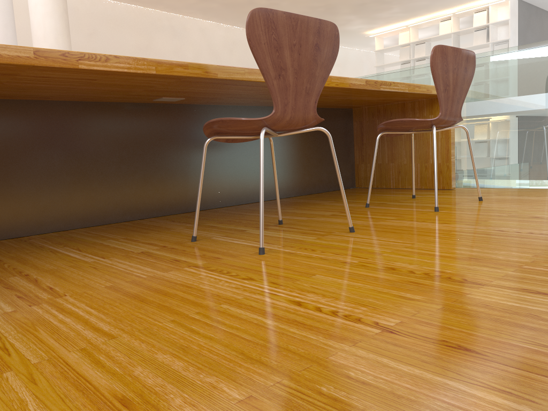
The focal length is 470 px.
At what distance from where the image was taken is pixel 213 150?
2562 millimetres

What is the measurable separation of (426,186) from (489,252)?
1.82 metres

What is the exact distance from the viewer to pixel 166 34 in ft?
27.8

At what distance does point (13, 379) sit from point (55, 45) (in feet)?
19.1

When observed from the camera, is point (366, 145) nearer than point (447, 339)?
No

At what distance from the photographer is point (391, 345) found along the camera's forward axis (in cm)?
69

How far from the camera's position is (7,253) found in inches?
63.2

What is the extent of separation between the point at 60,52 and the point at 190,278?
0.75 metres

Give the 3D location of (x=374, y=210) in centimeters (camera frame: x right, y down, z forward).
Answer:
(45, 2, 214)

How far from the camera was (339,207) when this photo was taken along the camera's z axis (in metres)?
2.33

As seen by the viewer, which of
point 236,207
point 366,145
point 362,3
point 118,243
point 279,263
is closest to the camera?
point 279,263

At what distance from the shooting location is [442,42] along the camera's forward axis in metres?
11.8

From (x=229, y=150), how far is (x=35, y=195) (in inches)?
40.4

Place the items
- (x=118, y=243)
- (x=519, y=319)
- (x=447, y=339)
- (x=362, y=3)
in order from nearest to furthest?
(x=447, y=339) → (x=519, y=319) → (x=118, y=243) → (x=362, y=3)

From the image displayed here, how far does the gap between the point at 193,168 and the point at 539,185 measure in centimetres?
190

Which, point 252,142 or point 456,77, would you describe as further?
point 252,142

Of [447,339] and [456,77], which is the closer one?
[447,339]

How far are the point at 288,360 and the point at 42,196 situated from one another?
1685 mm

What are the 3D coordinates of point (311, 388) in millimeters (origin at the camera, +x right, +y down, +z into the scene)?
(46, 223, 577)

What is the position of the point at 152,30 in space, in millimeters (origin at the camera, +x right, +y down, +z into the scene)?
(-2123, -3047, 8275)

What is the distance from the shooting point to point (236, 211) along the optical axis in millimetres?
2422

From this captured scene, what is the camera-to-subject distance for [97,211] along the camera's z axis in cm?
216

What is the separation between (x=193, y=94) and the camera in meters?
2.10
